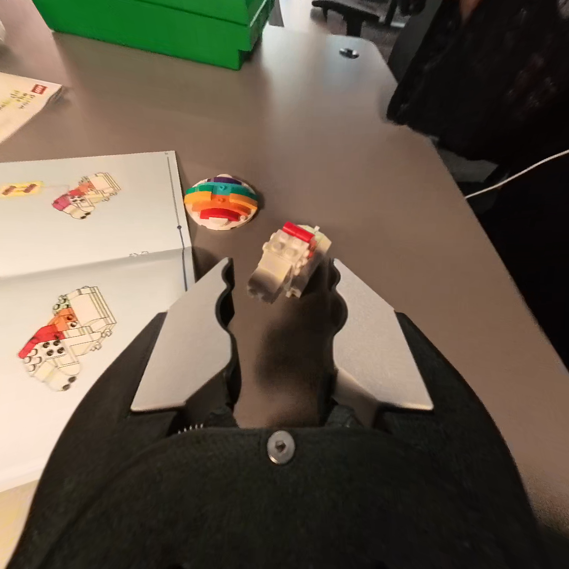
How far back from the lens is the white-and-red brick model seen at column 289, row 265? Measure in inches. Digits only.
4.9
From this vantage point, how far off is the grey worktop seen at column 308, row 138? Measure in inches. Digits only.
11.3
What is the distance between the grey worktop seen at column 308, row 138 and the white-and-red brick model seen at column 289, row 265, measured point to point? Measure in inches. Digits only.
9.1
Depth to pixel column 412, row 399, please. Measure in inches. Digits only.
2.5
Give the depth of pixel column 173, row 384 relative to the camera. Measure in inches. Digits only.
2.6
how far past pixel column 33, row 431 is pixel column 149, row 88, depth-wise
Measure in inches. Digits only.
6.8
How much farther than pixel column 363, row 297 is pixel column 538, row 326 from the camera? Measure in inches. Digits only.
3.9
